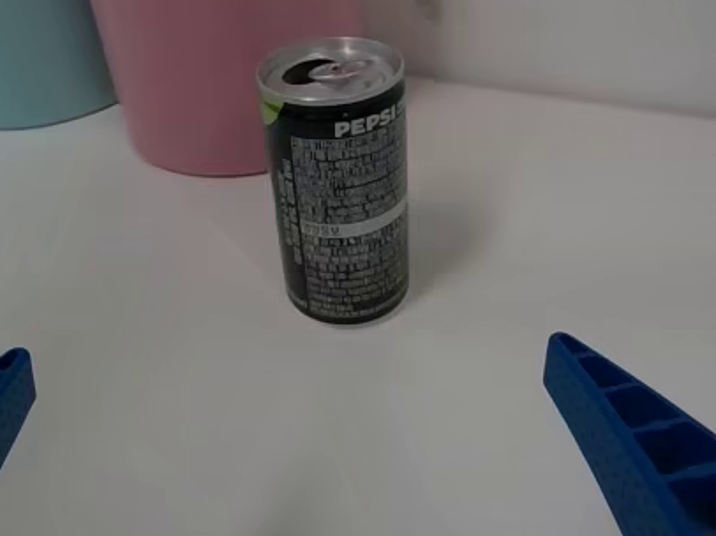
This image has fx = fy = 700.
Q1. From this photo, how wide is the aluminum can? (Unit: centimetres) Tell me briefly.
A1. 5.0 cm, roughly.

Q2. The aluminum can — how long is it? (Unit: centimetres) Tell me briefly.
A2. Looks like 11.3 cm.

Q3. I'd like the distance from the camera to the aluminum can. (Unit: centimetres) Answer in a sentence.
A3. It's 24.3 cm away.

